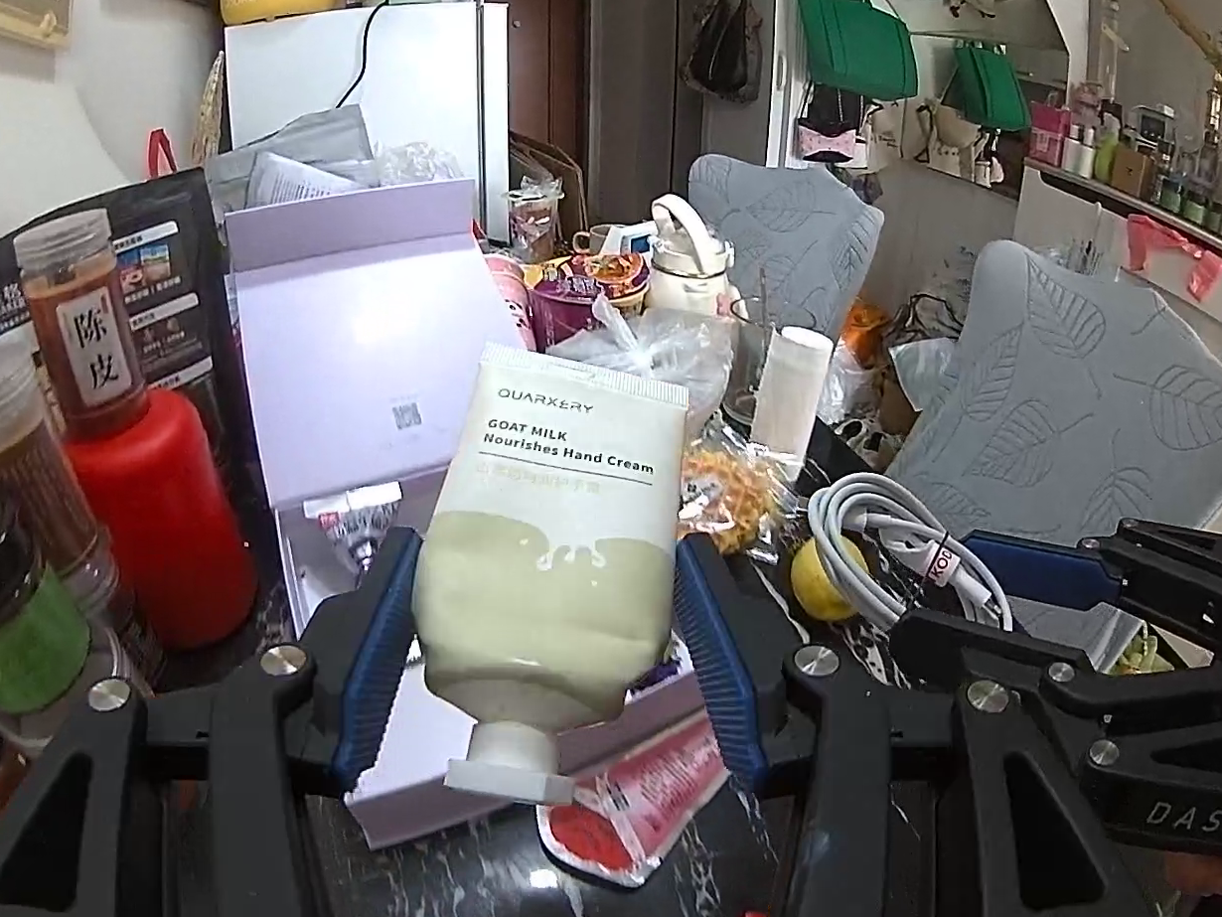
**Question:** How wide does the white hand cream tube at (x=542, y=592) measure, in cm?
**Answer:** About 4.8 cm.

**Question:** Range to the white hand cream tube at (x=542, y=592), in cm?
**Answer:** About 10.6 cm.

